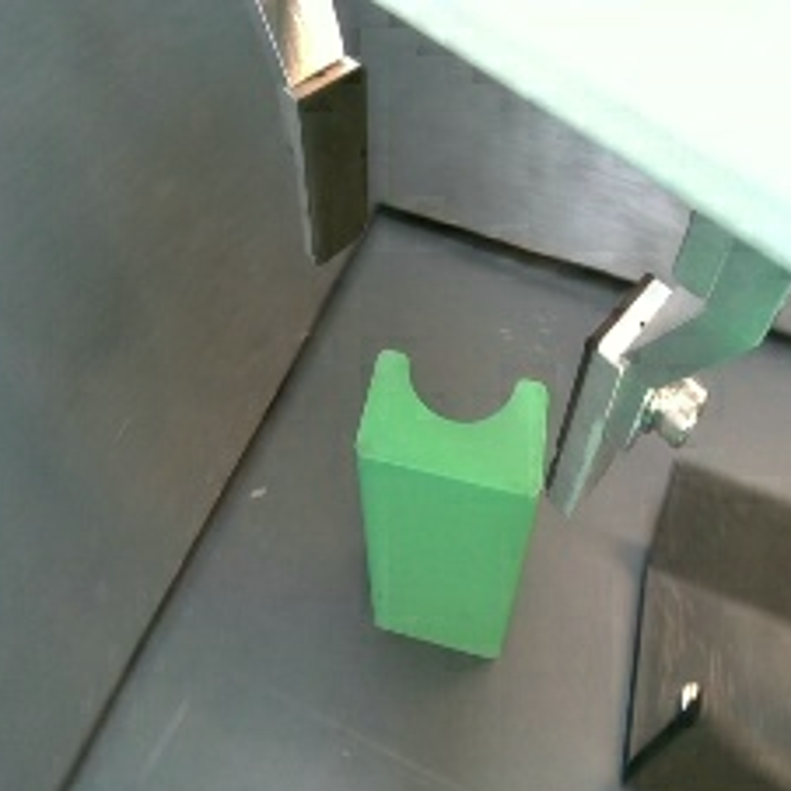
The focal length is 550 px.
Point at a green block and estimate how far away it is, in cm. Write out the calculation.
Pixel: (449, 509)
Edge pixels: (361, 487), (532, 524)
Span in the image = √((532 - 361)² + (524 - 487)²) = 175 px
Real span ≈ 5.7 cm
Distance from the camera = focal length × real span / span in the image = 550 × 5.7 / 175 = 17.9 cm
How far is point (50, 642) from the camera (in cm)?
21.9
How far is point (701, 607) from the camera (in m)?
0.25
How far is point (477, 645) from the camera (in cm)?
24.1
